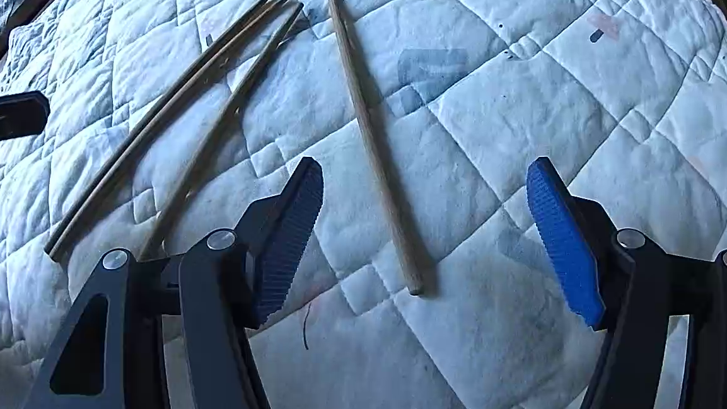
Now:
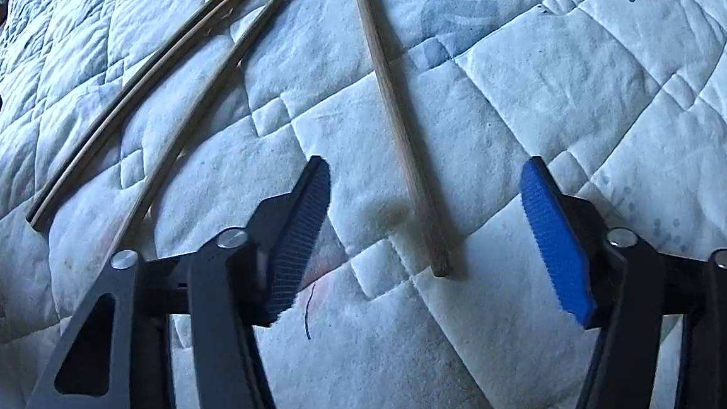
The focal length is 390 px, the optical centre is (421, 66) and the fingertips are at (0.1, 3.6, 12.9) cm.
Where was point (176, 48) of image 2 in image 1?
[179, 96]
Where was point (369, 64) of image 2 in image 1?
[351, 111]
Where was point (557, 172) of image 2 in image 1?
[517, 203]
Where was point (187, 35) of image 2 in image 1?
[188, 83]
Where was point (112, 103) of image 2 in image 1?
[122, 146]
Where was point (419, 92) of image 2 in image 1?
[396, 137]
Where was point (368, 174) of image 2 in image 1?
[353, 209]
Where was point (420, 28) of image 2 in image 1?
[397, 77]
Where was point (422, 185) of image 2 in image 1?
[398, 217]
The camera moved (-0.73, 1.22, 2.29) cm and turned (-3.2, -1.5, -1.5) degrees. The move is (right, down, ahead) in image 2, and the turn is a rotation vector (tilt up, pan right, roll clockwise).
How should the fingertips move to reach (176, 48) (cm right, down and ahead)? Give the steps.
Same point in image 1: (179, 96)
Lens distortion: too large to triangulate
Estimated depth ≈ 18.1 cm
Right of the camera ≈ -13.3 cm
Down from the camera ≈ -1.0 cm
From the fingertips = (right, down, depth) - fingertips = (-13.3, -1.0, 18.1) - (0.1, 3.6, 12.9) = (-13.4, -4.6, 5.2) cm
Would the fingertips close on that exact spot? no
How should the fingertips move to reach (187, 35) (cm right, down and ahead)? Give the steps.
Same point in image 1: (188, 83)
Lens distortion: too large to triangulate
Estimated depth ≈ 18.6 cm
Right of the camera ≈ -12.9 cm
Down from the camera ≈ -1.7 cm
From the fingertips = (right, down, depth) - fingertips = (-12.9, -1.7, 18.6) - (0.1, 3.6, 12.9) = (-13.0, -5.3, 5.7) cm
Would the fingertips close on that exact spot? no
